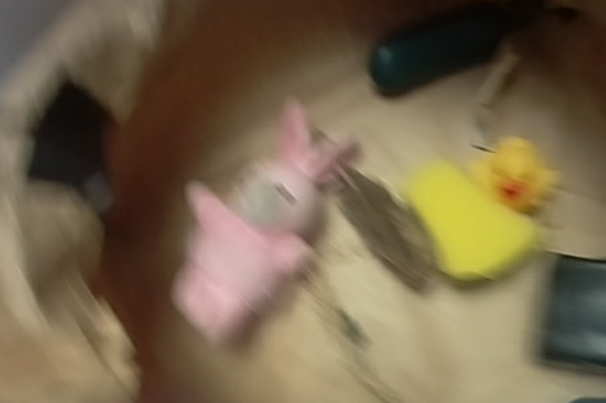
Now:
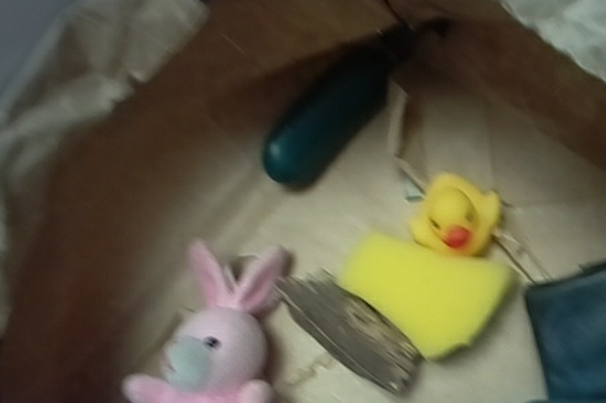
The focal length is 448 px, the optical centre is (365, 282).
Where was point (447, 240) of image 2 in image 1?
[501, 188]
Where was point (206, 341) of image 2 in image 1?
[277, 186]
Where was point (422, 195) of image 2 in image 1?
[488, 147]
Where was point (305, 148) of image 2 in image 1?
[411, 67]
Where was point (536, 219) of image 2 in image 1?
[573, 205]
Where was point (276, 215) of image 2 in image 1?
[358, 113]
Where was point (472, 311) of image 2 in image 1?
[499, 252]
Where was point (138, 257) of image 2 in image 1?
[232, 102]
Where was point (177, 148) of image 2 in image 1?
[304, 21]
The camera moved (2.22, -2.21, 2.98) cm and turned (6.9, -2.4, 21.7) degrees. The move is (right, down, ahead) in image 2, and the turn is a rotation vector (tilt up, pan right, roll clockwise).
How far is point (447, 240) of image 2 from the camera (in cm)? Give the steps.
In image 1: (501, 188)
Lens distortion: small
Corrected for the turn = (501, 188) rotated by (-6.9, 2.4, -21.7) degrees = (484, 195)
Shift in y = 195 - 240 = -45 px
Pixels from centre = 195 - 282 = -87 px
Depth = (focal length * move down - pixels from centre * move ahead) / shift = (448 * (-2.21) - (-87) * 2.98) / (-45) = (-990.08 - (-259.26)) / (-45) = -730.82 / (-45) = 16.2 cm
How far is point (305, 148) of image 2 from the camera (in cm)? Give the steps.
In image 1: (411, 67)
Lens distortion: small
Corrected for the turn = (411, 67) rotated by (-6.9, 2.4, -21.7) degrees = (358, 124)
Shift in x = 358 - 305 = 53 px
Pixels from centre = 358 - 365 = -7 px
Depth = (focal length * move right - pixels from centre * move ahead) / shift = (448 * 2.22 - (-7) * 2.98) / 53 = (994.56 - (-20.86)) / 53 = 1015.42 / 53 = 19.2 cm
